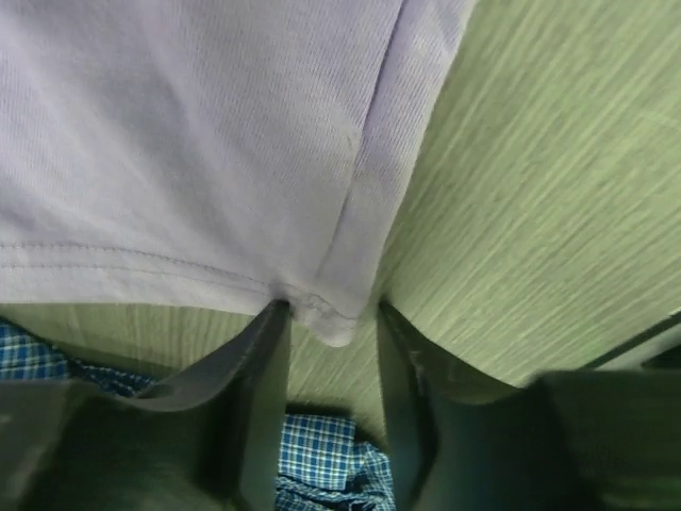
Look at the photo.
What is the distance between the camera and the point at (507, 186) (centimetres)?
10.6
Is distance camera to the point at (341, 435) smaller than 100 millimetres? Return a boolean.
false
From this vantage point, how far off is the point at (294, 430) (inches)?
8.1
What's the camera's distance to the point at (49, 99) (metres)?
0.092
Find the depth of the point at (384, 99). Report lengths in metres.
0.088
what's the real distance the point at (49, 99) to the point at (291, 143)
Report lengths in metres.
0.054
